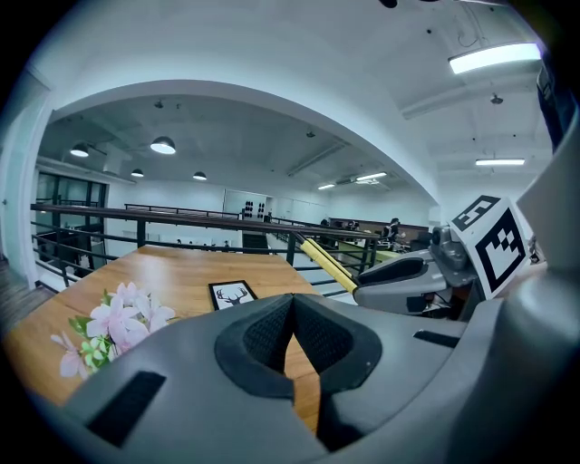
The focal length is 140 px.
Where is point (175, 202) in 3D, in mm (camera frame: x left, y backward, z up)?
(4751, -4625, 1160)

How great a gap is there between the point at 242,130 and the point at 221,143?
105.2cm

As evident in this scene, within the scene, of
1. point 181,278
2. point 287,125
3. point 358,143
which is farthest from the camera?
point 287,125

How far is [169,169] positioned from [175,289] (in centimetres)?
644.7

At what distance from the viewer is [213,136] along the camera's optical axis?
3.291m

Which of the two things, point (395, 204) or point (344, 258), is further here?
point (395, 204)

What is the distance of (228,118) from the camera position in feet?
8.674

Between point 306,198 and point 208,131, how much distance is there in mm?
4585

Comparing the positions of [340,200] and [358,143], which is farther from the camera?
[340,200]

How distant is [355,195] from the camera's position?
228.08 inches

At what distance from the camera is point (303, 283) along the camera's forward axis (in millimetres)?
654

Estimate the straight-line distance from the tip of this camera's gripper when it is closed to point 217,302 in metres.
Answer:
0.407

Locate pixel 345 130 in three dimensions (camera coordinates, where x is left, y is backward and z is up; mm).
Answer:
(-656, -1343, 1194)

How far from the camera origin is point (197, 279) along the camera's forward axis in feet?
1.625

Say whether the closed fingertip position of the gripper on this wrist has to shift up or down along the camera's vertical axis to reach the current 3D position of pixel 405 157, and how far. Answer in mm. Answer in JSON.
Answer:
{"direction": "up", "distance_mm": 1425}

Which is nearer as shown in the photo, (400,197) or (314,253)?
(314,253)

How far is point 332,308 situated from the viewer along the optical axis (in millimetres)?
76

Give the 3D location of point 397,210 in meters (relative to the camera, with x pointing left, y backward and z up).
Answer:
(-4.092, -4.429, 0.760)

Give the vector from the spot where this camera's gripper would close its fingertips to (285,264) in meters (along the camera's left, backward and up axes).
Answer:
(0.037, -0.784, -0.171)

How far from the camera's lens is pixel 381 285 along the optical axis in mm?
127

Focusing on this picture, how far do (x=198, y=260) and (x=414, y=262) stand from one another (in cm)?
88.5

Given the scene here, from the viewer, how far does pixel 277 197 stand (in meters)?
5.892

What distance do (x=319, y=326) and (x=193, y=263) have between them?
78.2 centimetres

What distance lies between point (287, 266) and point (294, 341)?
1.847 feet

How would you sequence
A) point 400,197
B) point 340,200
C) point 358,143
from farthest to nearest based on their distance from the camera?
point 340,200 > point 400,197 > point 358,143

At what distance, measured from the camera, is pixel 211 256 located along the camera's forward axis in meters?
0.792

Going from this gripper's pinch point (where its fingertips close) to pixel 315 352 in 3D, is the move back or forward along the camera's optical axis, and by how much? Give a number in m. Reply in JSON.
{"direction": "back", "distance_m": 0.035}
